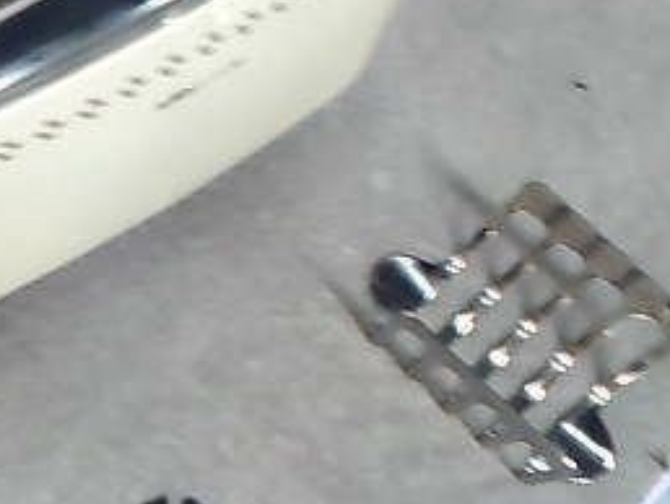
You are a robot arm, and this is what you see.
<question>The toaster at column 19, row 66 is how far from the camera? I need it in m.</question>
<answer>Close to 0.282 metres.</answer>
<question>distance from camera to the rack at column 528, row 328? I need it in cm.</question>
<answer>48.6 centimetres from the camera.</answer>
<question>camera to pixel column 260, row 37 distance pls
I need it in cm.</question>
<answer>That's 36.0 centimetres.</answer>
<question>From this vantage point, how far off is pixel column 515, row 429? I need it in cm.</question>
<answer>Roughly 47.3 centimetres.</answer>
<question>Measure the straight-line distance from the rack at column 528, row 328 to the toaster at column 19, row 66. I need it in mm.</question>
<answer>Best guess: 266 millimetres.</answer>
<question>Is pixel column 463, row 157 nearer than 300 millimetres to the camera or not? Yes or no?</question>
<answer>No</answer>
